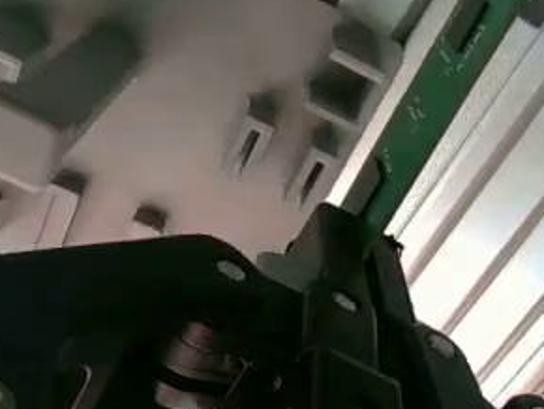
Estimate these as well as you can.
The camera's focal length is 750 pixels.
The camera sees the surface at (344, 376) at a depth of 3.8in.
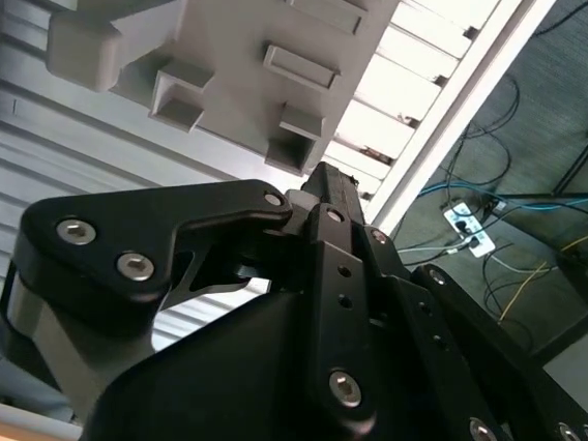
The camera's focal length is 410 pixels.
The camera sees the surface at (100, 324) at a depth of 2.8in.
